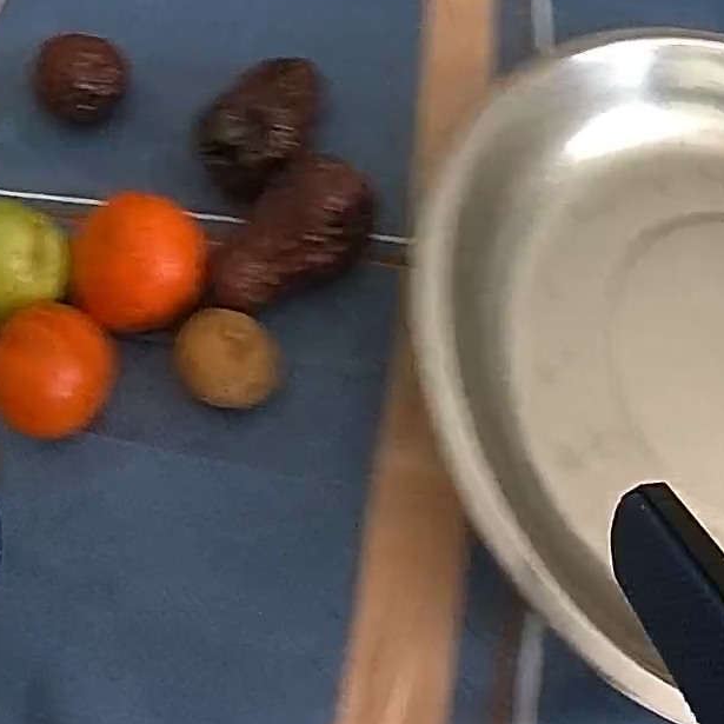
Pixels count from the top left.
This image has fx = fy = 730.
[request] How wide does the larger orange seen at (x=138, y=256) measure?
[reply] It's about 3.6 centimetres across.
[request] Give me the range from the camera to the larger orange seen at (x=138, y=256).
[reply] 18.6 centimetres, roughly.
